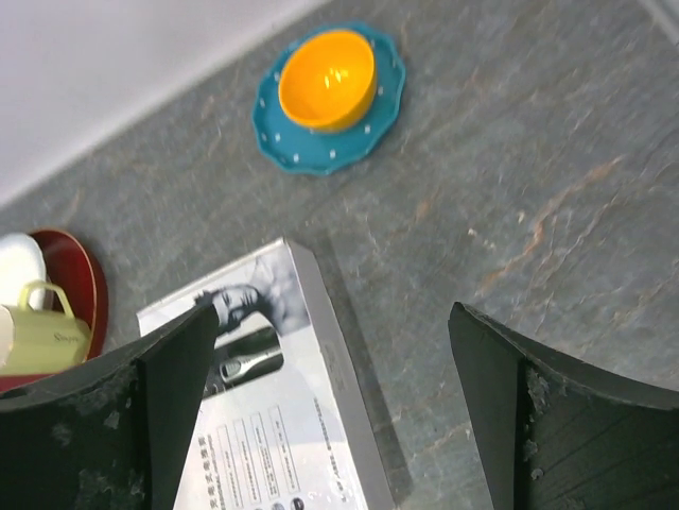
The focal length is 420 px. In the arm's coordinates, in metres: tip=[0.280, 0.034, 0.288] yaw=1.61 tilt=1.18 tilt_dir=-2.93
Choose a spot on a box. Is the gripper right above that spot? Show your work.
Box: pixel (283, 440)
Where the gripper would land: (451, 351)
Offset right in the image ~ -0.144 m
Offset up in the image ~ -0.076 m
Image right, in the arm's axes = (cos(yaw), sin(yaw)) = (cos(1.61), sin(1.61)) = (-0.039, 0.999)
Image up, in the arm's axes = (-sin(yaw), cos(yaw)) = (-0.999, -0.039)
Move = offset right * image right + offset up * image up = -0.144 * (-0.039, 0.999) + (-0.076) * (-0.999, -0.039) = (0.082, -0.141) m
Goal = tip + move = (0.280, 0.034) + (0.082, -0.141) = (0.362, -0.107) m
Distance to move = sqrt(0.082**2 + (-0.141)**2) = 0.163 m
Lined up (within 0.02 m)? 0.163 >= 0.02, so no
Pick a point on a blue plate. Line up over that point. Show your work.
Blue plate: pixel (302, 151)
Where the gripper would land: (451, 351)
Offset right in the image ~ -0.153 m
Offset up in the image ~ 0.239 m
Image right, in the arm's axes = (cos(yaw), sin(yaw)) = (cos(1.61), sin(1.61)) = (-0.039, 0.999)
Image up, in the arm's axes = (-sin(yaw), cos(yaw)) = (-0.999, -0.039)
Move = offset right * image right + offset up * image up = -0.153 * (-0.039, 0.999) + 0.239 * (-0.999, -0.039) = (-0.233, -0.162) m
Goal = tip + move = (0.280, 0.034) + (-0.233, -0.162) = (0.047, -0.128) m
Distance to move = sqrt((-0.233)**2 + (-0.162)**2) = 0.284 m
Lined up before moving (within 0.02 m)? 0.284 >= 0.02, so no
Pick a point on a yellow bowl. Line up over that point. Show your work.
Yellow bowl: pixel (329, 79)
Where the gripper would land: (451, 351)
Offset right in the image ~ -0.103 m
Offset up in the image ~ 0.303 m
Image right, in the arm's axes = (cos(yaw), sin(yaw)) = (cos(1.61), sin(1.61)) = (-0.039, 0.999)
Image up, in the arm's axes = (-sin(yaw), cos(yaw)) = (-0.999, -0.039)
Move = offset right * image right + offset up * image up = -0.103 * (-0.039, 0.999) + 0.303 * (-0.999, -0.039) = (-0.299, -0.115) m
Goal = tip + move = (0.280, 0.034) + (-0.299, -0.115) = (-0.019, -0.081) m
Distance to move = sqrt((-0.299)**2 + (-0.115)**2) = 0.320 m
Lined up before moving (within 0.02 m)? 0.320 >= 0.02, so no
